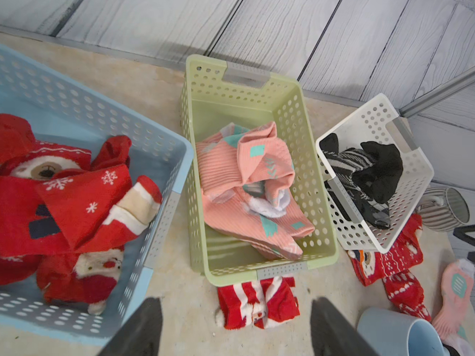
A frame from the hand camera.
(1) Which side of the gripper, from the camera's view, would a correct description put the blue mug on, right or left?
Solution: right
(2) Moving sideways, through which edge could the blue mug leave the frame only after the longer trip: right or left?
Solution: left
